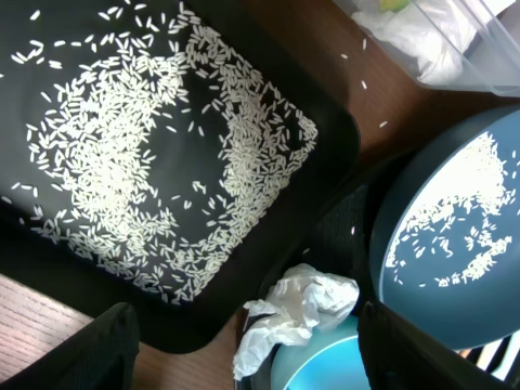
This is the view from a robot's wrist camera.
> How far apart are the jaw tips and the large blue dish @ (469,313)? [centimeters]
29.0 centimeters.
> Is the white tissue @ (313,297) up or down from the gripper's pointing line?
In the tool frame, pointing straight at the white tissue @ (313,297) requires the gripper to move down.
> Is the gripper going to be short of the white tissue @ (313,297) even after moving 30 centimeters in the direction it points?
no
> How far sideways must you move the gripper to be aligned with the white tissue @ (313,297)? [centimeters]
For the white tissue @ (313,297): 4.4 centimeters to the right.
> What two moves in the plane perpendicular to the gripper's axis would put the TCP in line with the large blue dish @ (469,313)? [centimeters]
The alignment correction needed for the large blue dish @ (469,313) in the gripper's frame is 19.1 centimeters to the right and 15.2 centimeters down.
